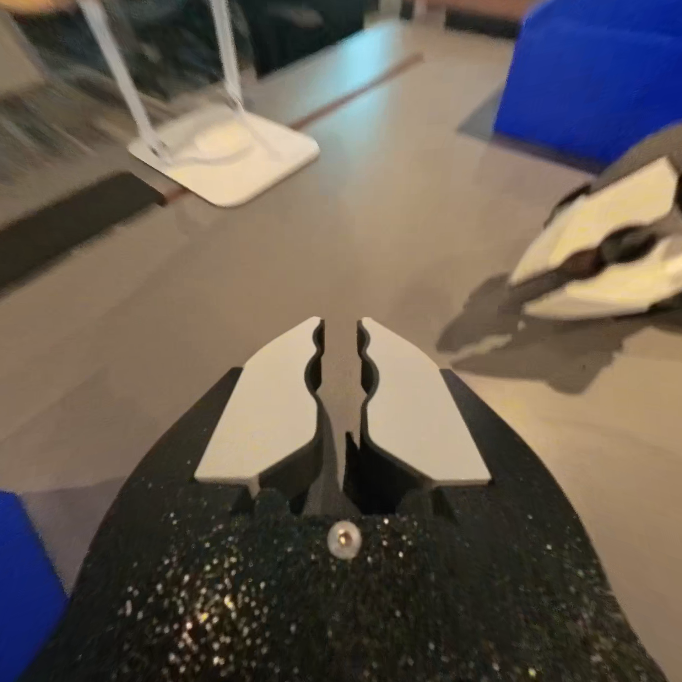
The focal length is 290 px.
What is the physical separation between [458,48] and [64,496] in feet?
2.790

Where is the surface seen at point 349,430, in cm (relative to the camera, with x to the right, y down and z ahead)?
(0.6, 6.1, 19.5)

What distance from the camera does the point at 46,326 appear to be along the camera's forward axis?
24.7 centimetres

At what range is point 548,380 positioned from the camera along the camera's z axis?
0.682 ft

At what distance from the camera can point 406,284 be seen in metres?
0.259

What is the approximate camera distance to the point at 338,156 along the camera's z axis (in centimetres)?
36.9

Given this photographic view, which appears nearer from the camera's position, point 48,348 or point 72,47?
point 48,348

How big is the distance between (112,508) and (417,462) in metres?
0.066

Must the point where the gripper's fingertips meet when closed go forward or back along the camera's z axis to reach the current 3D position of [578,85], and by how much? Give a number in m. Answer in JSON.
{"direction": "forward", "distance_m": 0.162}

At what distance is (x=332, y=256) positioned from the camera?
28.0 cm

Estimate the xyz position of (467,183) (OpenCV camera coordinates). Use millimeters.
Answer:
(146, -183, 332)

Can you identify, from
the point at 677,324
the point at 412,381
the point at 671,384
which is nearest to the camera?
the point at 412,381

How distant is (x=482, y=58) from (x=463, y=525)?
0.754 metres

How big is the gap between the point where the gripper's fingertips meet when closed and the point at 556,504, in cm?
10.5

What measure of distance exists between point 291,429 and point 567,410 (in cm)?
20.9

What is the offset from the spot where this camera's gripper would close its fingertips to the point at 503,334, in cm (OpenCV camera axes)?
(13.0, 0.4, 8.5)

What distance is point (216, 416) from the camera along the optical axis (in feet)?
0.254

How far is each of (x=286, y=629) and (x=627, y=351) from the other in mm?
288

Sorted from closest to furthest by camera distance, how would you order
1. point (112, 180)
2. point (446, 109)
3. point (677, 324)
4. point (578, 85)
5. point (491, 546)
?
1. point (491, 546)
2. point (677, 324)
3. point (578, 85)
4. point (112, 180)
5. point (446, 109)

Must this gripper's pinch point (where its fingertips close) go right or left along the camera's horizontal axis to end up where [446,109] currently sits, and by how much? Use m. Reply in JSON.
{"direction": "right", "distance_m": 0.156}

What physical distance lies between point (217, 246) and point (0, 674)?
28.6 centimetres

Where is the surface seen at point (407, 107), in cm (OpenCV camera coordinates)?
(10.0, -35.1, 43.1)

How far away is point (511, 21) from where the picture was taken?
558 mm

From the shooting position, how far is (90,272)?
27.9cm

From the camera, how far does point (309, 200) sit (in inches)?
12.80

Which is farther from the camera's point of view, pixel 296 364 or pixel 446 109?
pixel 446 109

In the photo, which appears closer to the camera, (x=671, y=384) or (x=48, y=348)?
(x=671, y=384)
